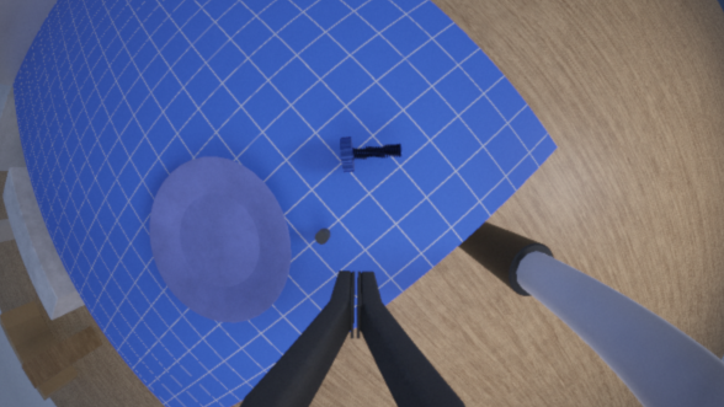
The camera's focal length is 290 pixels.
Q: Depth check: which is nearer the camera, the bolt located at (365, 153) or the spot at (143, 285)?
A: the bolt located at (365, 153)
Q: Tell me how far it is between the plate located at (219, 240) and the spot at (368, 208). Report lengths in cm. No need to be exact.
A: about 24 centimeters
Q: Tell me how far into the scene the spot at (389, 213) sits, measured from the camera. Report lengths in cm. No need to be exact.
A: about 41 centimeters
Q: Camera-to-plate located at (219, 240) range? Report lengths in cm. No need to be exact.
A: about 42 centimeters
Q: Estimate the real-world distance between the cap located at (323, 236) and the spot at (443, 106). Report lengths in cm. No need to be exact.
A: about 26 centimeters
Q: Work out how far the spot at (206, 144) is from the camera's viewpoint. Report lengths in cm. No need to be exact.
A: about 41 centimeters
